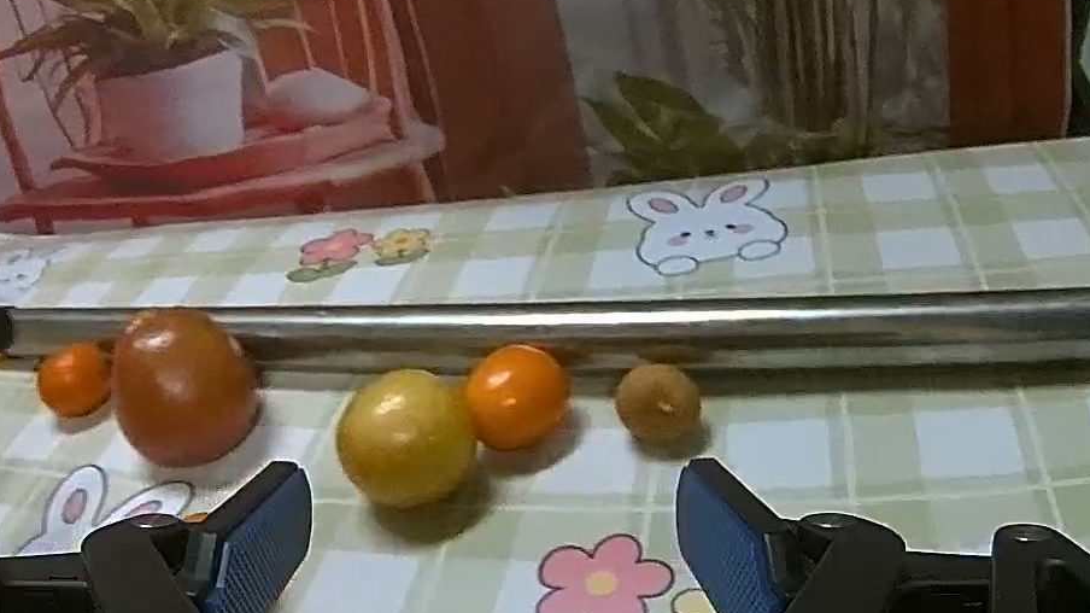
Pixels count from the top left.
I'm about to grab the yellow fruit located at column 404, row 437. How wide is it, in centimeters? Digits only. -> 4.4
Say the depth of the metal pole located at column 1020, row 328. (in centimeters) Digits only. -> 27.1
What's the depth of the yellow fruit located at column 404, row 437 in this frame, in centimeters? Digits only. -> 28.2
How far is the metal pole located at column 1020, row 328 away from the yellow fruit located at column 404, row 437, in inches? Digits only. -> 8.3
